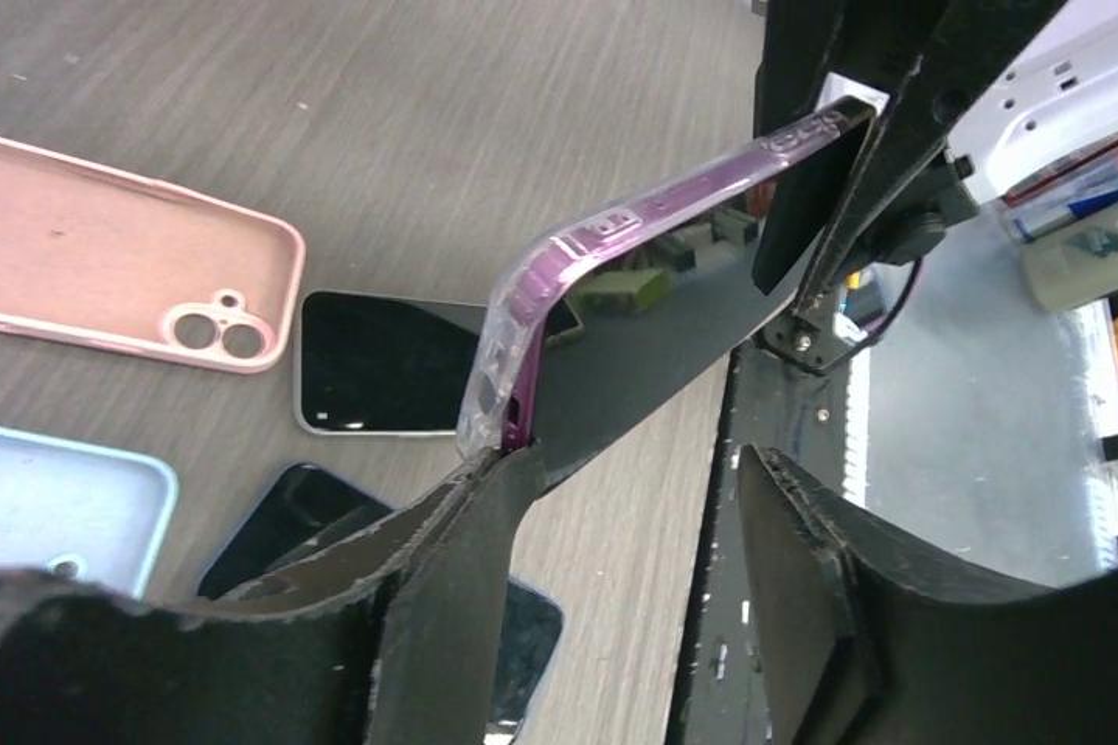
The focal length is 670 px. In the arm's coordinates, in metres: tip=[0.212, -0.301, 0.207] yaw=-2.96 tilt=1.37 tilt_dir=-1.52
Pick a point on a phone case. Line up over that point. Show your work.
Phone case: at (142, 270)
Where the gripper would land: (396, 577)
Offset right in the picture ≈ -0.125 m
Offset up in the picture ≈ 0.112 m
Picture right, in the arm's axes = (cos(yaw), sin(yaw)) = (cos(-2.96), sin(-2.96)) = (-0.984, -0.181)
Picture up, in the arm's axes = (-sin(yaw), cos(yaw)) = (0.181, -0.984)
Move = offset right × picture right + offset up × picture up = -0.125 × (-0.984, -0.181) + 0.112 × (0.181, -0.984) = (0.143, -0.088) m
New position = tip + move = (0.212, -0.301) + (0.143, -0.088) = (0.355, -0.389) m
Distance to move = √(0.143² + (-0.088)²) = 0.168 m
Already lined up (within 0.02 m)? 0.168 ≥ 0.02, so no
